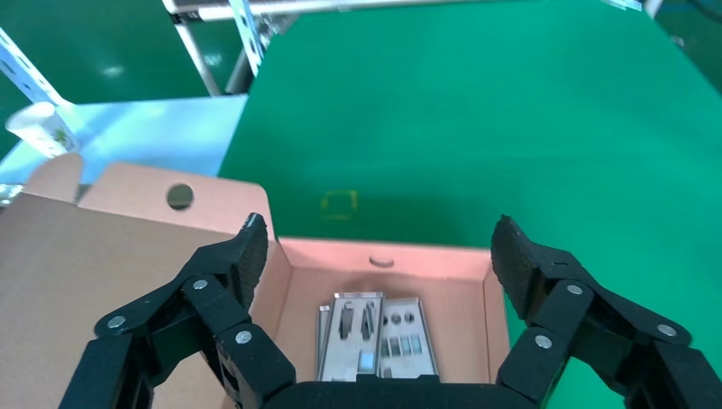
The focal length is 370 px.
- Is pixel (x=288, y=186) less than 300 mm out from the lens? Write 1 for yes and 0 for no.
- 0
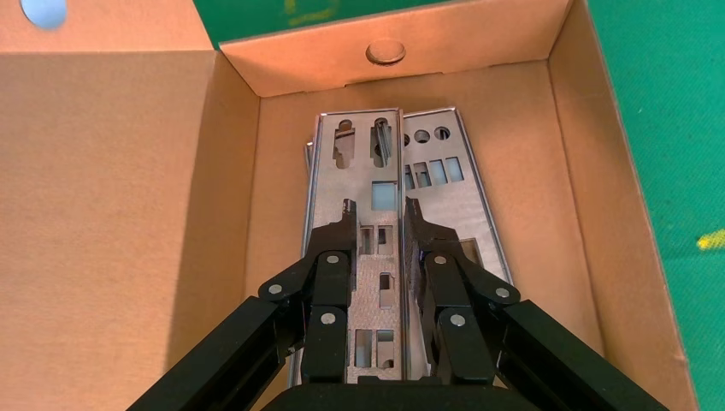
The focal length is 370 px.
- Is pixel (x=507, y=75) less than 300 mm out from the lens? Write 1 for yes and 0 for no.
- 1
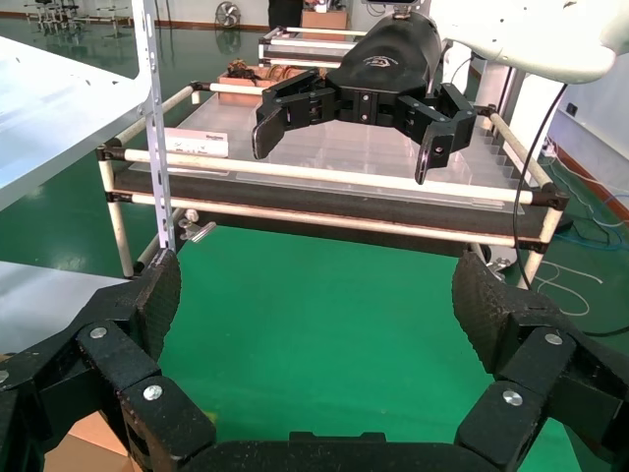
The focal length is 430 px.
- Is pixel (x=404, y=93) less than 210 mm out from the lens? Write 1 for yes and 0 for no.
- 0
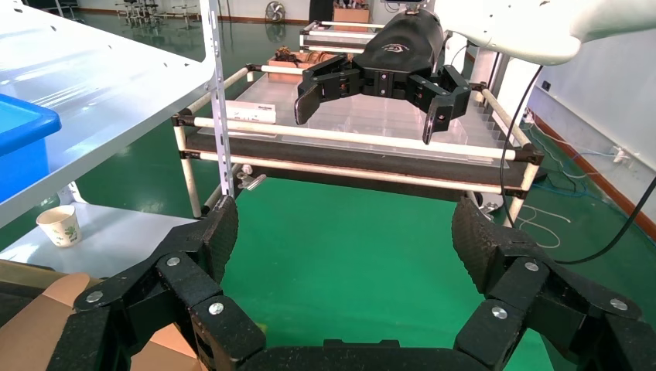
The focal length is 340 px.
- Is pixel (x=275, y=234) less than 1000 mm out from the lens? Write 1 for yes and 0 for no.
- 1
